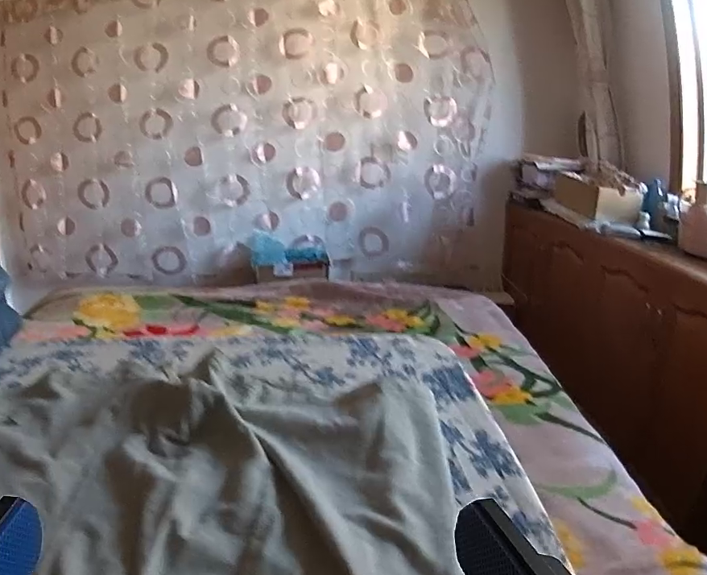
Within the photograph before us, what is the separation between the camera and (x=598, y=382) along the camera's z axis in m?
1.53

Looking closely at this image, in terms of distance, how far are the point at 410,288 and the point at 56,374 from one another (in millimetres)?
1267

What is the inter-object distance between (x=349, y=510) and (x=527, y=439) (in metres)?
0.65

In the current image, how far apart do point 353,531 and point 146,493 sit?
4.83 inches

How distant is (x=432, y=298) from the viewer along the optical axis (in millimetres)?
1534

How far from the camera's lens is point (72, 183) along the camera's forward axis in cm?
196.9

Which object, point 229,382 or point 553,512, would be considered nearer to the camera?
point 229,382

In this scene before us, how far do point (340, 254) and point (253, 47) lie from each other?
985 mm

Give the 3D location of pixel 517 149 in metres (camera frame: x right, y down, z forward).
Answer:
(0.770, -0.645, 2.183)

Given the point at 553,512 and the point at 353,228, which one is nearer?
the point at 553,512

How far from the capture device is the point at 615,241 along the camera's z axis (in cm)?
148.0

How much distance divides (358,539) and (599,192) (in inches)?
66.55

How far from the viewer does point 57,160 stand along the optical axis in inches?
75.93

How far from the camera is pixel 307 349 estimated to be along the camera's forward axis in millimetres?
484

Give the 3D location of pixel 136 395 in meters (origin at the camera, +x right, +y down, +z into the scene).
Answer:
(-0.171, 0.083, 0.365)

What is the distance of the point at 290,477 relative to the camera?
0.910 ft

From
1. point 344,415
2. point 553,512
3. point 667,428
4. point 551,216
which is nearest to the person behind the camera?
point 344,415

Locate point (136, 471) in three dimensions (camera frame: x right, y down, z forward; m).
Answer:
(-0.133, 0.113, 0.276)

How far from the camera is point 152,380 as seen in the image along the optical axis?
367 mm

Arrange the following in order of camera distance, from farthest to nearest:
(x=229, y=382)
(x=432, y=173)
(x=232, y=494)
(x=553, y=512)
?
(x=432, y=173) → (x=553, y=512) → (x=229, y=382) → (x=232, y=494)

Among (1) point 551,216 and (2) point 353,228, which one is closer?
(1) point 551,216

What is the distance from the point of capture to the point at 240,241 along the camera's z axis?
216.1 centimetres

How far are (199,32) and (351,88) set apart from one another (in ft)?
2.25
